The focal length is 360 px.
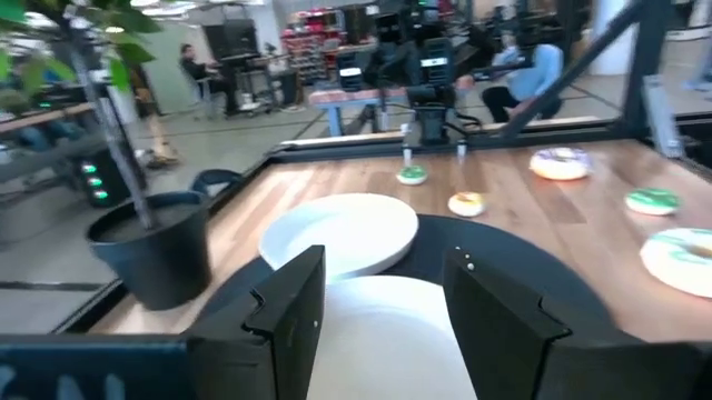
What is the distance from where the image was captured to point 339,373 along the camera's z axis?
0.28 meters

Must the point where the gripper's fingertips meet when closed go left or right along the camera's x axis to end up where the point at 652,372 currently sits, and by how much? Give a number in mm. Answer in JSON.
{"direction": "right", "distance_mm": 24}

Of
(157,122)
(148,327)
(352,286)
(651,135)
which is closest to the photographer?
(352,286)

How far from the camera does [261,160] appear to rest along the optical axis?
0.82m

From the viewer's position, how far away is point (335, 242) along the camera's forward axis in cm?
46.0

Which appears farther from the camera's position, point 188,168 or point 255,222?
point 188,168

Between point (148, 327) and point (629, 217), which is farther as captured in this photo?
point (629, 217)

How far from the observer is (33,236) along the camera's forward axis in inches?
113.39

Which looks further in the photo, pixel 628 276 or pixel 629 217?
pixel 629 217

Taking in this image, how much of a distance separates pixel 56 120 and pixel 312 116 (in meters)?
2.60

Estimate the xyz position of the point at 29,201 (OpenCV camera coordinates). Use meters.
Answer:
(-3.280, -0.017, 3.551)

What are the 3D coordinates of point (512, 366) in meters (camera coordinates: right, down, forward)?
(0.030, 0.032, 0.070)

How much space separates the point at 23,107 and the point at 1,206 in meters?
0.88

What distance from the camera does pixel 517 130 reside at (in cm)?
71.5

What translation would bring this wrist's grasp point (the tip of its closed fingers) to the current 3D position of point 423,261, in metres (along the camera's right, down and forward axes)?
(0.062, 0.046, 0.295)

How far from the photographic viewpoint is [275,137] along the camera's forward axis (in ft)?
13.35

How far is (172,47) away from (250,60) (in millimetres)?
967

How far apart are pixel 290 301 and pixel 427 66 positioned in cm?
53.4

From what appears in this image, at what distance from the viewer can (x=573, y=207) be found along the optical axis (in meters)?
0.48

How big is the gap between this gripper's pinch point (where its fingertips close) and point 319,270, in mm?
28

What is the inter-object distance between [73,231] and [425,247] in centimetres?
337.4

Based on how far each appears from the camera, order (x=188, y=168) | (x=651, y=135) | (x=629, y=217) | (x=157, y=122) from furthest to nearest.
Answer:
1. (x=157, y=122)
2. (x=188, y=168)
3. (x=651, y=135)
4. (x=629, y=217)

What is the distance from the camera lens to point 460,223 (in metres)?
0.47

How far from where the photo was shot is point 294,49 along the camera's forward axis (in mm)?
4741

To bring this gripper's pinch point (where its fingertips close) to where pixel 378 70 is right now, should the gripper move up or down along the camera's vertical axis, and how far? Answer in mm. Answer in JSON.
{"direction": "up", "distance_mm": 220}

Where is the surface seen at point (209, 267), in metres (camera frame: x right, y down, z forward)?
(-0.175, 0.075, 0.423)

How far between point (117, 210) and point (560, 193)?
1.902 feet
